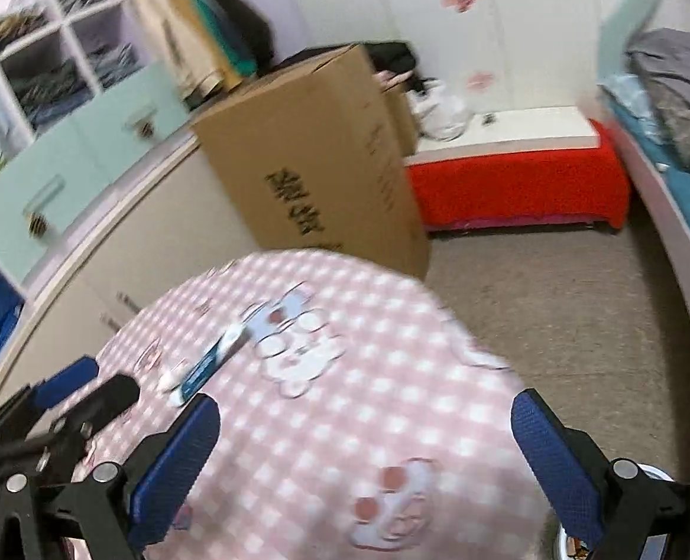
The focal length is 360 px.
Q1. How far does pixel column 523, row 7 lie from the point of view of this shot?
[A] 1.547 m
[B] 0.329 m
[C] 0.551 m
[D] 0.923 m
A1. D

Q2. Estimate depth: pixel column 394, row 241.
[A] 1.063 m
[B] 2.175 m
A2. A

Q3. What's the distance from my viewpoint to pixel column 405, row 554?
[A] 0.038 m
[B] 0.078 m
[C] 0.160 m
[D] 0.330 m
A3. C

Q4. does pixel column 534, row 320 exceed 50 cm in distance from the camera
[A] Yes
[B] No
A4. A

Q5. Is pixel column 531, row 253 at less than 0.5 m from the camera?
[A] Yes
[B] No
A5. B

